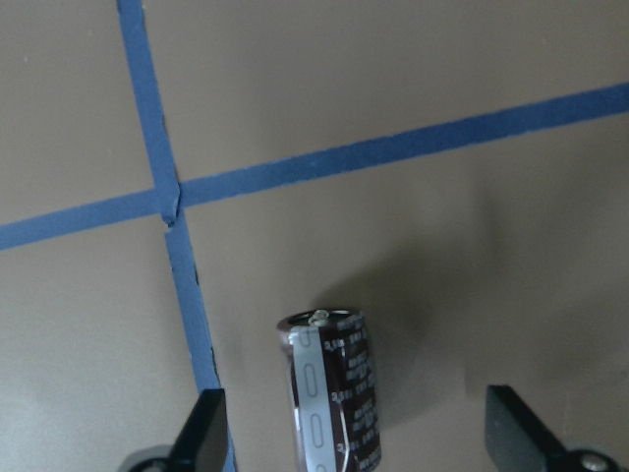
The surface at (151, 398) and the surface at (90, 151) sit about 10.2 centimeters from each other.
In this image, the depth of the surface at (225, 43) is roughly 17.0 centimeters.
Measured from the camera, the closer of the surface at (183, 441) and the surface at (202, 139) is the surface at (183, 441).
